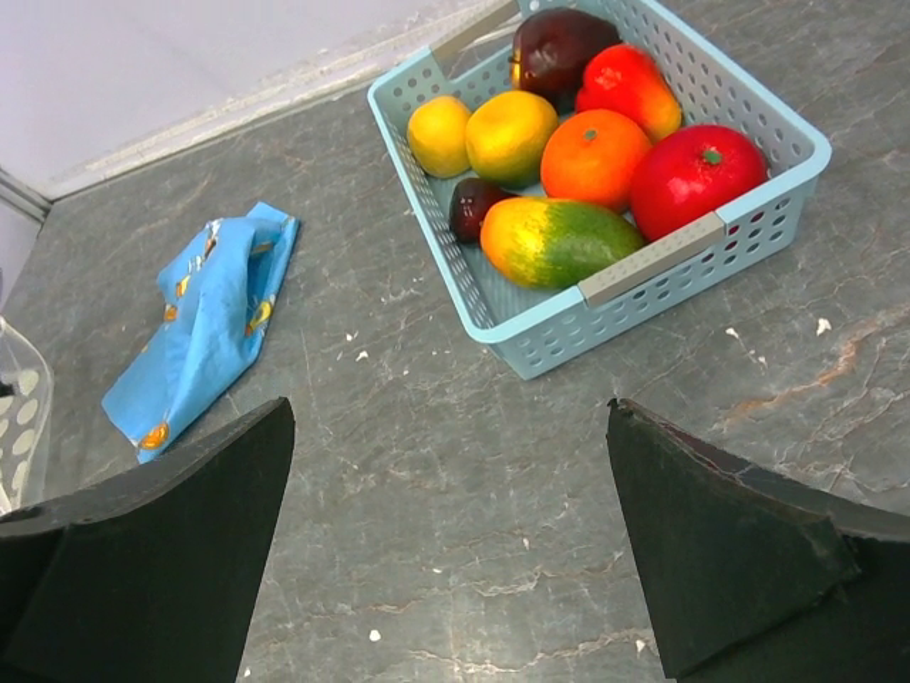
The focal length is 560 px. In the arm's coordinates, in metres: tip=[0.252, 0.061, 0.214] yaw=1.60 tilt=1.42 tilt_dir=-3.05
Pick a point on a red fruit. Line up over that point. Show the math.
Red fruit: pixel (703, 167)
Spot straight below the gripper: (599, 535)
Offset right in the picture ≈ 0.097 m
Offset up in the picture ≈ 0.179 m
Picture right, in the arm's axes = (cos(yaw), sin(yaw)) = (cos(1.60), sin(1.60)) = (-0.029, 1.000)
Picture up, in the arm's axes = (-sin(yaw), cos(yaw)) = (-1.000, -0.029)
Move = offset right · picture right + offset up · picture up = 0.097 · (-0.029, 1.000) + 0.179 · (-1.000, -0.029) = (-0.182, 0.092) m
Target = tip + move = (0.252, 0.061) + (-0.182, 0.092) = (0.070, 0.153) m
Distance to move = √((-0.182)² + 0.092²) = 0.204 m
Lined up before moving (within 0.02 m)? 0.204 ≥ 0.02, so no
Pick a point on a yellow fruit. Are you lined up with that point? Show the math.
Yellow fruit: pixel (509, 128)
Spot straight below the gripper: (599, 535)
Offset right in the picture ≈ -0.017 m
Offset up in the picture ≈ 0.283 m
Picture right, in the arm's axes = (cos(yaw), sin(yaw)) = (cos(1.60), sin(1.60)) = (-0.029, 1.000)
Picture up, in the arm's axes = (-sin(yaw), cos(yaw)) = (-1.000, -0.029)
Move = offset right · picture right + offset up · picture up = -0.017 · (-0.029, 1.000) + 0.283 · (-1.000, -0.029) = (-0.283, -0.025) m
Target = tip + move = (0.252, 0.061) + (-0.283, -0.025) = (-0.031, 0.036) m
Distance to move = √((-0.283)² + (-0.025)²) = 0.284 m
Lined up (within 0.02 m)? 0.284 ≥ 0.02, so no
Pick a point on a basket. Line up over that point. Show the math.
Basket: pixel (535, 330)
Spot straight below the gripper: (599, 535)
Offset right in the picture ≈ -0.008 m
Offset up in the picture ≈ 0.099 m
Picture right, in the arm's axes = (cos(yaw), sin(yaw)) = (cos(1.60), sin(1.60)) = (-0.029, 1.000)
Picture up, in the arm's axes = (-sin(yaw), cos(yaw)) = (-1.000, -0.029)
Move = offset right · picture right + offset up · picture up = -0.008 · (-0.029, 1.000) + 0.099 · (-1.000, -0.029) = (-0.099, -0.011) m
Target = tip + move = (0.252, 0.061) + (-0.099, -0.011) = (0.153, 0.050) m
Distance to move = √((-0.099)² + (-0.011)²) = 0.100 m
Lined up before moving (within 0.02 m)? 0.100 ≥ 0.02, so no
